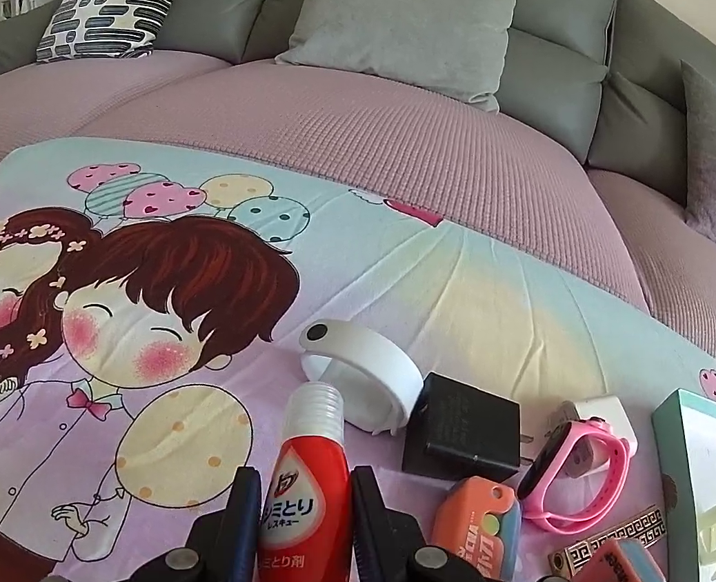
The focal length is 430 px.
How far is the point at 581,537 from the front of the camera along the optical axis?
17.2cm

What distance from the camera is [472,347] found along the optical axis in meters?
0.248

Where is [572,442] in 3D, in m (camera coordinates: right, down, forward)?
(0.104, 0.066, 0.174)

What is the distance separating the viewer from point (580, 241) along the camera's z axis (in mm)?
423

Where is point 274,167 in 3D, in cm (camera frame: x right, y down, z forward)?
(-7.5, -12.0, 38.8)

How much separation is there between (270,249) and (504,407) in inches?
6.80

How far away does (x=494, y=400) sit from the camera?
0.192m

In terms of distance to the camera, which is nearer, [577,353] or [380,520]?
[380,520]

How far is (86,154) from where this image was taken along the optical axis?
13.86 inches

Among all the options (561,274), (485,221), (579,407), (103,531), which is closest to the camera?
(103,531)

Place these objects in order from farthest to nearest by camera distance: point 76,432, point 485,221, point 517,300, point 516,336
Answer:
point 485,221
point 517,300
point 516,336
point 76,432

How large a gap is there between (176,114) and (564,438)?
0.532m

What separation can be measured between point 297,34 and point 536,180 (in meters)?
0.505

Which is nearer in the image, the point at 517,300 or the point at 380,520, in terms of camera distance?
the point at 380,520

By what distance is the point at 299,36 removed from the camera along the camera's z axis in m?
0.687

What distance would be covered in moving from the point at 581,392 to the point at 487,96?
622 millimetres

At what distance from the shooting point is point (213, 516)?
0.084m

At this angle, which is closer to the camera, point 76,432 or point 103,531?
point 103,531

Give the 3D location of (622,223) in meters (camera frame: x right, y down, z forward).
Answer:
(0.431, -0.129, 0.592)

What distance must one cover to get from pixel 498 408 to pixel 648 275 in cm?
43.8

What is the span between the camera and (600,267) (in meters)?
0.408

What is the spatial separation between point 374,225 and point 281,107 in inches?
11.41

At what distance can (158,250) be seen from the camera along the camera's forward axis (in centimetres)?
25.2
